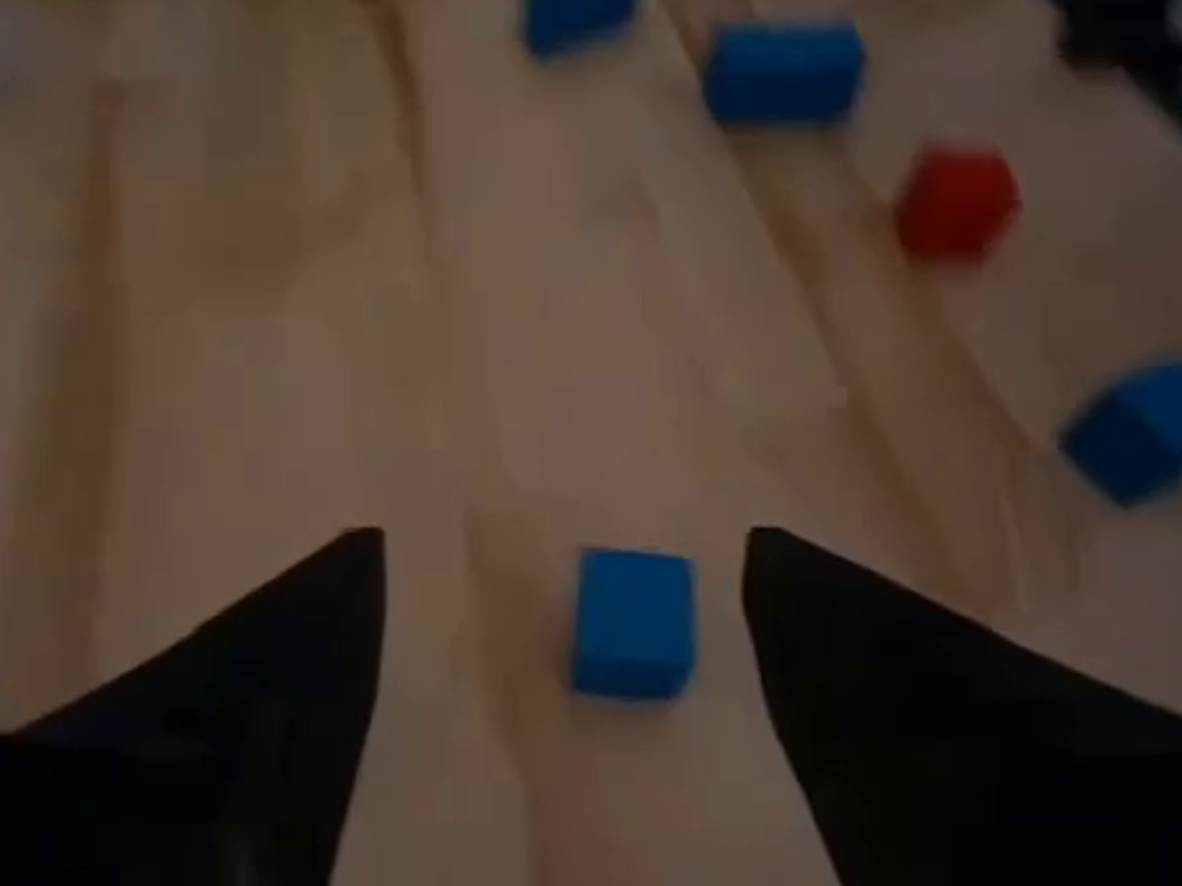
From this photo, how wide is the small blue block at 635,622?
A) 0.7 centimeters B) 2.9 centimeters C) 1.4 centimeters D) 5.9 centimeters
B) 2.9 centimeters
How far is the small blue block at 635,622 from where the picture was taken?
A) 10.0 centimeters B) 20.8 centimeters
B) 20.8 centimeters
